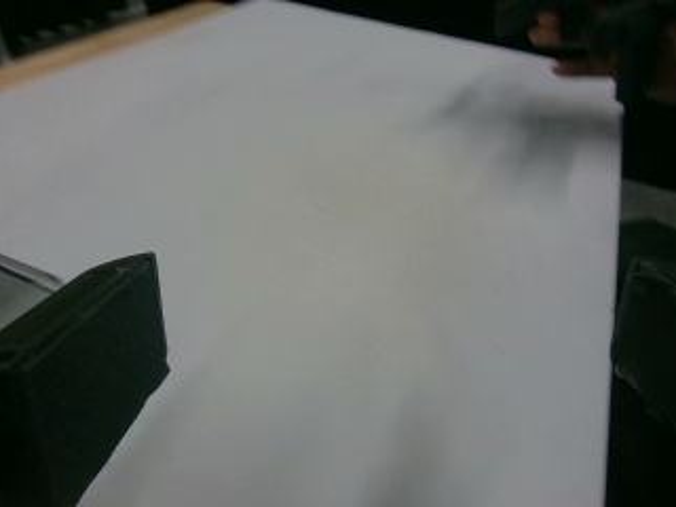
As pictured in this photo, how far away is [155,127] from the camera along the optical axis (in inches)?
14.69

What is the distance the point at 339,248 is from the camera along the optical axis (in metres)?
0.277

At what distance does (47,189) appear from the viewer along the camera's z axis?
305mm

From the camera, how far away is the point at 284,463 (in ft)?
0.597

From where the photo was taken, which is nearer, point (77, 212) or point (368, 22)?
point (77, 212)

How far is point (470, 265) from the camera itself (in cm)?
27.3

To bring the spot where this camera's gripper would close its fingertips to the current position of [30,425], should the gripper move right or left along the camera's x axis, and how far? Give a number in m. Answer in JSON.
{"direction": "left", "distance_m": 0.050}

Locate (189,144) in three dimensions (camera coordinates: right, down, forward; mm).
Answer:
(-116, -85, 358)

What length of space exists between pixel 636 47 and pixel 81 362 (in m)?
0.406

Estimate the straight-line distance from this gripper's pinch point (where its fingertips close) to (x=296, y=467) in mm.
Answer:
106

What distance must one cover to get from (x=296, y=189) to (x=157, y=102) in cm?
18.0

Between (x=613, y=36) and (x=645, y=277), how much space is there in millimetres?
336

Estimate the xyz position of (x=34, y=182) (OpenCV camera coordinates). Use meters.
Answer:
(-0.204, -0.048, 0.310)

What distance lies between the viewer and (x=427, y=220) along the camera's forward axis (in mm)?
302

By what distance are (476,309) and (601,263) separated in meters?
0.098

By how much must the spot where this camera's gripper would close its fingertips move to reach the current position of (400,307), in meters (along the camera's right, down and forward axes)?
(0.022, 0.021, 0.131)

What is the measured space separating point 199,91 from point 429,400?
355 millimetres

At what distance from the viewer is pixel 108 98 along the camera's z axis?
1.338 feet

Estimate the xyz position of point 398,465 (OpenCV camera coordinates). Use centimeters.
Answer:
(2.4, 8.5, 18.3)

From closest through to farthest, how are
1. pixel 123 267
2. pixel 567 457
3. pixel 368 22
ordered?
1. pixel 123 267
2. pixel 567 457
3. pixel 368 22

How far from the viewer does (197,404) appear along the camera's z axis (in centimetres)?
19.9

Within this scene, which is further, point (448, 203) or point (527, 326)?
point (448, 203)

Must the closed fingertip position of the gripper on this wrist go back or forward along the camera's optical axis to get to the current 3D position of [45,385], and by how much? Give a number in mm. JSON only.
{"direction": "back", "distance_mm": 53}

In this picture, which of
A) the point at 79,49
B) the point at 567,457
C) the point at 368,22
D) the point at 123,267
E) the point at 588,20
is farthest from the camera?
the point at 368,22

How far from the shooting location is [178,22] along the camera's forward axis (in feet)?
1.887

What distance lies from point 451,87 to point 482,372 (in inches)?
13.42

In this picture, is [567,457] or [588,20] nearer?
[567,457]
